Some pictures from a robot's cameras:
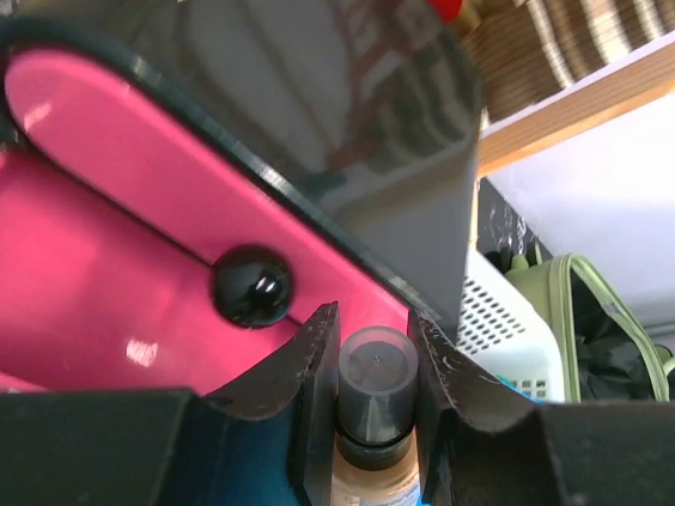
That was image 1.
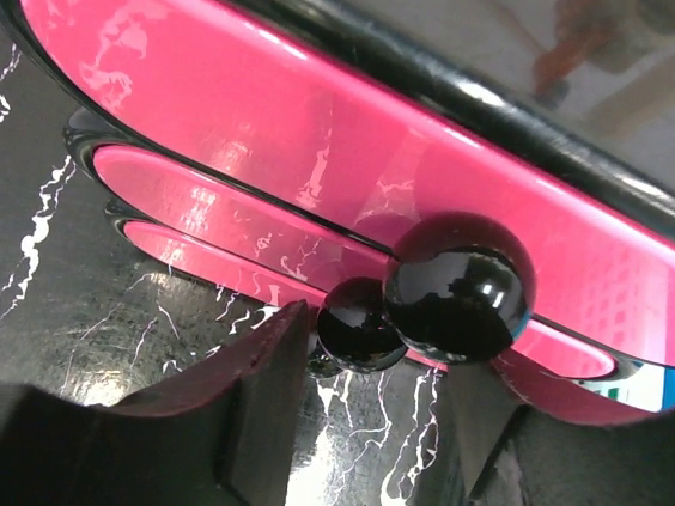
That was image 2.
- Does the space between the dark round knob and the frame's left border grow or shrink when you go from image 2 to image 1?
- shrink
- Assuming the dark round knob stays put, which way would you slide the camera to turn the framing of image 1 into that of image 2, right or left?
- left
